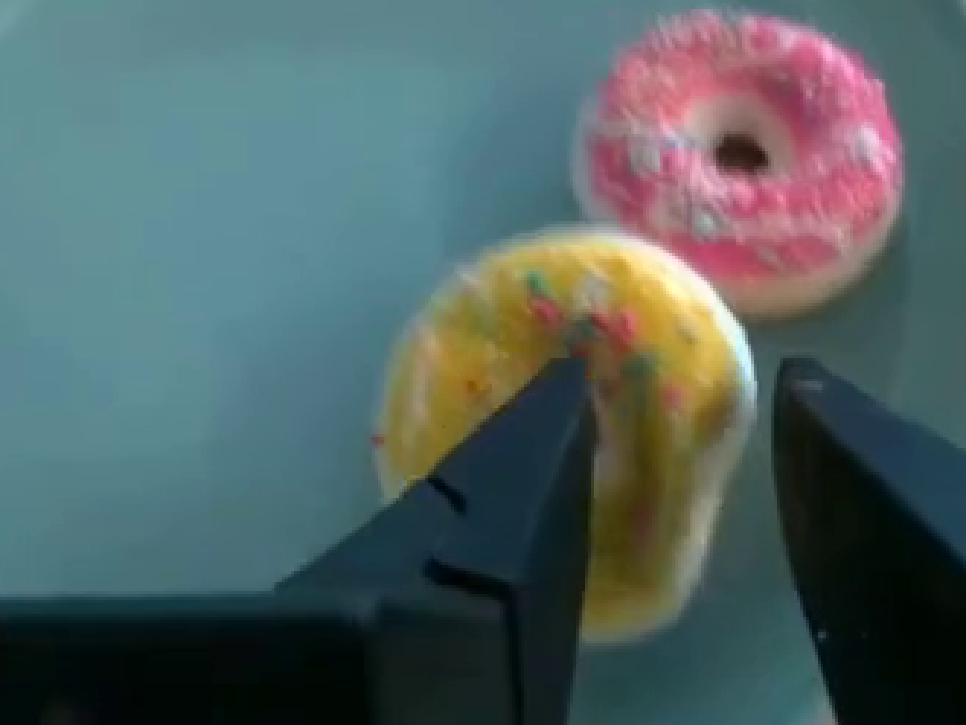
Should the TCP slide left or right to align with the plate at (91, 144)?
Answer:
left
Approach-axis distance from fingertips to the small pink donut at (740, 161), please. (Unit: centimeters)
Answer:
about 3.6 cm
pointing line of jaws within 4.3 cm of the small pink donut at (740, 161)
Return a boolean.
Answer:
true
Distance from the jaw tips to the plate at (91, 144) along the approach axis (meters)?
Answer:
about 0.053 m
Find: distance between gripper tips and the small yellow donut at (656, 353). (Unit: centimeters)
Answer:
about 0.8 cm
